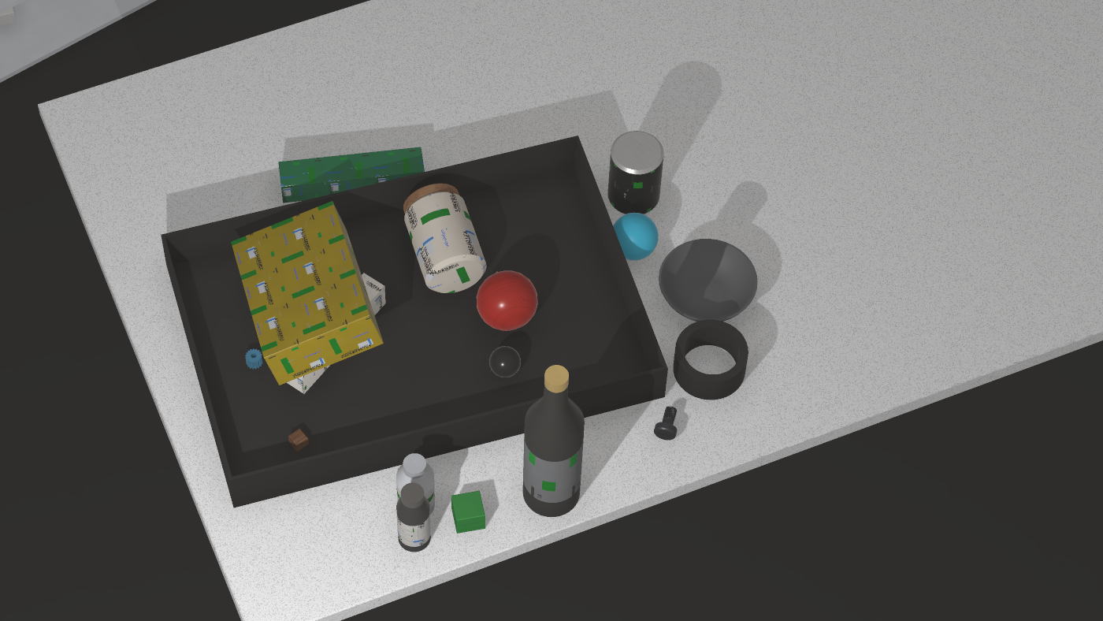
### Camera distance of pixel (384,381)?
Around 365 centimeters.

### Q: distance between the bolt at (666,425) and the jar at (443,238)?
I get 40 centimeters.

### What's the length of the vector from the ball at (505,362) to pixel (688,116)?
I get 52 centimeters.

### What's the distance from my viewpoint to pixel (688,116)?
I'd say 391 centimeters.

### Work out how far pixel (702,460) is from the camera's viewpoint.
Around 360 centimeters.

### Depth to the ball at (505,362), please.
Roughly 363 centimeters.

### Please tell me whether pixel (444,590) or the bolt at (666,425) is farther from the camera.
It's pixel (444,590).

